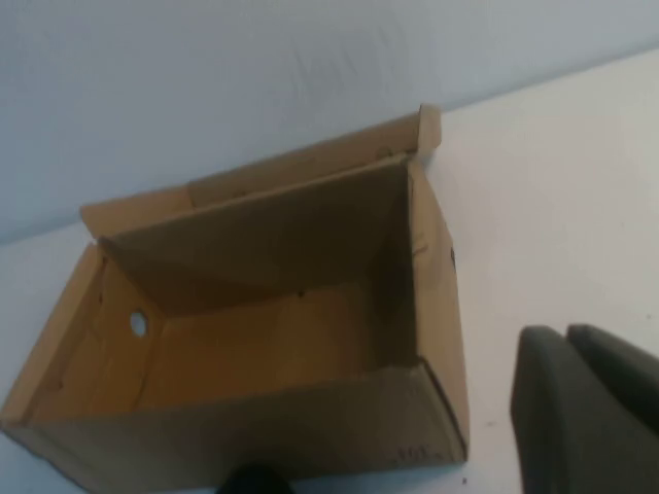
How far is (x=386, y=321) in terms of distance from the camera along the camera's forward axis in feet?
1.757

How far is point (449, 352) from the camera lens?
41.7 centimetres

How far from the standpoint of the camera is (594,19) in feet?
2.134

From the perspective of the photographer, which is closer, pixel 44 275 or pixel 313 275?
pixel 313 275

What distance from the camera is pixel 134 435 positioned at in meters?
0.410

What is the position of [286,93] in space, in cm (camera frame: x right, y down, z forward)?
(-3.9, -18.3, 70.5)

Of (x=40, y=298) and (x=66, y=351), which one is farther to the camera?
(x=40, y=298)

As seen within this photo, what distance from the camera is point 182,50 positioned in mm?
669

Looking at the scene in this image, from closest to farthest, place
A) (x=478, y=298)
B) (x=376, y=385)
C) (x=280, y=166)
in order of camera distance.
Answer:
(x=376, y=385) → (x=478, y=298) → (x=280, y=166)

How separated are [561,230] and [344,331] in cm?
20.6

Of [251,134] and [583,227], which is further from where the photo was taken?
[251,134]

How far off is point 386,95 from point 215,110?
19.8 cm

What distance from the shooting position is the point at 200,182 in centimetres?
77.5

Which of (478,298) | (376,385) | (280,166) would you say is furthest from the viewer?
(280,166)

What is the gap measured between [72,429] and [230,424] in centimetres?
10.4

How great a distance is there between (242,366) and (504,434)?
0.764 ft

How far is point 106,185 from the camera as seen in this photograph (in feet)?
2.645

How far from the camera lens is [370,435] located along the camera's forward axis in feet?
1.311

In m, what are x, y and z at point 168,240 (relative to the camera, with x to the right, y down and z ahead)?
(-0.137, -0.012, 0.558)

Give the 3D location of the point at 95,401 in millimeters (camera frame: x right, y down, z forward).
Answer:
(-180, 118, 498)

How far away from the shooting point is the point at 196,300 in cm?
61.0

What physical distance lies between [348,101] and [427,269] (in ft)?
1.189

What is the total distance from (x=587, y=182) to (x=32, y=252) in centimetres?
72.2
